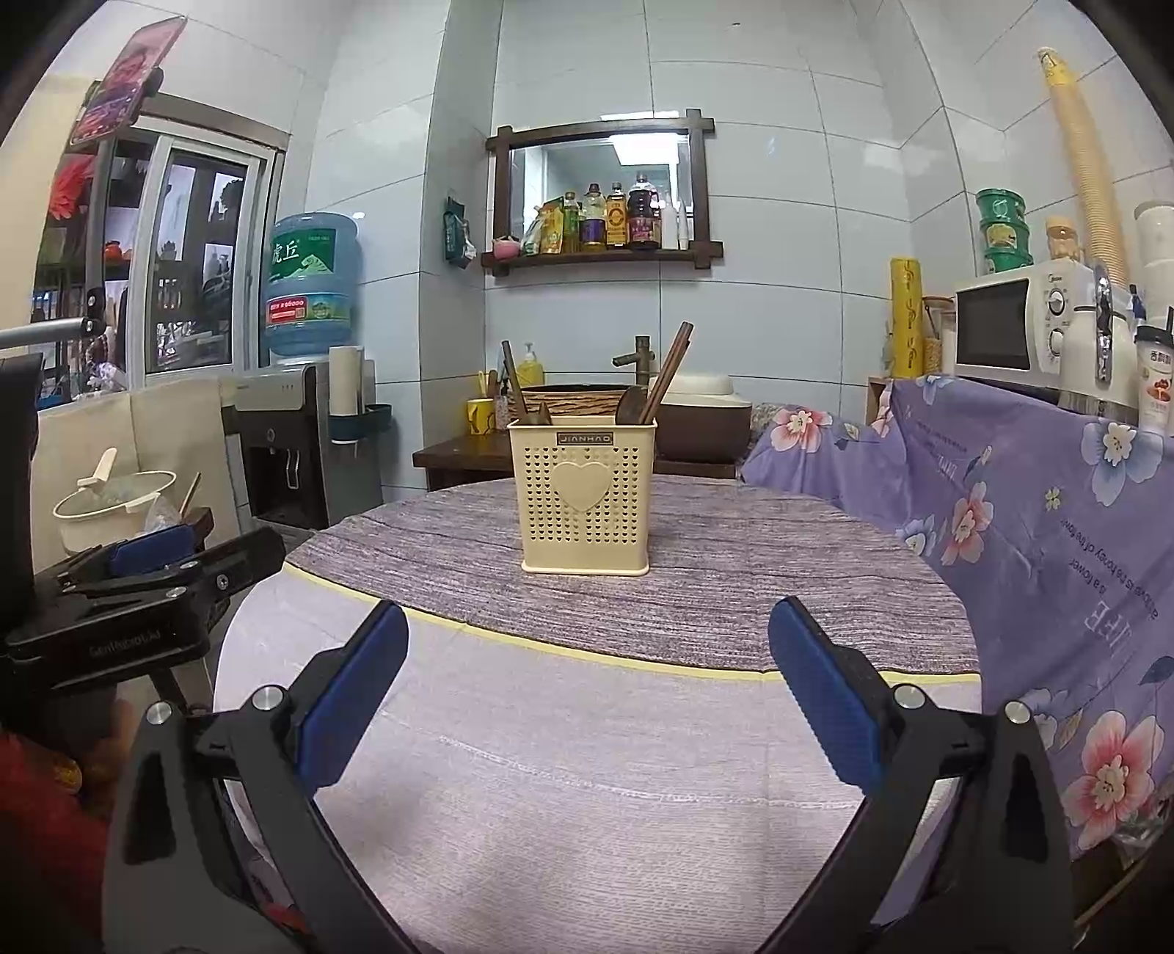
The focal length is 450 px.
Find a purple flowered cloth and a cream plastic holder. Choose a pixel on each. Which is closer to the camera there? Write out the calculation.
Purple flowered cloth: pixel (955, 461), depth ≈ 71.1 cm
Cream plastic holder: pixel (580, 472), depth ≈ 43.4 cm
Comparison: 43.4 < 71.1
Closer: cream plastic holder
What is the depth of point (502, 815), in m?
0.18
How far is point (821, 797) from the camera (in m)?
0.17
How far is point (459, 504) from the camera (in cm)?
68.9
